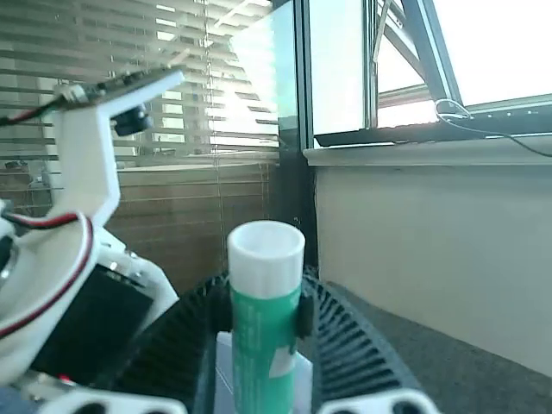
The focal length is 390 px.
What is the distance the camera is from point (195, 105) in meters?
0.704

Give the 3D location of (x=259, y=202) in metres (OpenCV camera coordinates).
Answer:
(-0.058, -0.011, 0.800)

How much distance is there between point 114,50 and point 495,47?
59.6cm

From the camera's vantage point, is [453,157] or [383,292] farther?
[383,292]

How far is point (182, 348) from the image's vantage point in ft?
0.304

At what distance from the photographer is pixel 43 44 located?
23.08 inches

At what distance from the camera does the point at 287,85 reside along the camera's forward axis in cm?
77.5

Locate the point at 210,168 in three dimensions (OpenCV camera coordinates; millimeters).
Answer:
(-145, -74, 738)

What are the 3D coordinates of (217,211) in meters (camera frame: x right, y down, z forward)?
(-0.138, 0.008, 0.769)

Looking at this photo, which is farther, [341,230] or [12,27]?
[341,230]

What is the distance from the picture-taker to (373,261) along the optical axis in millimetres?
720

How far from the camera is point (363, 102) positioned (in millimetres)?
799

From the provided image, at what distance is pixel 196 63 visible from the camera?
69.6 cm

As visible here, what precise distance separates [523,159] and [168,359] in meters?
0.466

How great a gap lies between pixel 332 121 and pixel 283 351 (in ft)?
2.328

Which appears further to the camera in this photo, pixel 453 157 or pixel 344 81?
pixel 344 81

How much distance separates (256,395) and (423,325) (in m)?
0.562

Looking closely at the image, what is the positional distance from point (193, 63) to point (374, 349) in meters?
0.694

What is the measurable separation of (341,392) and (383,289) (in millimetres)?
651

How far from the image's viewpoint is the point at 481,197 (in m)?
0.508

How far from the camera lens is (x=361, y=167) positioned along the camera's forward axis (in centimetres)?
69.3
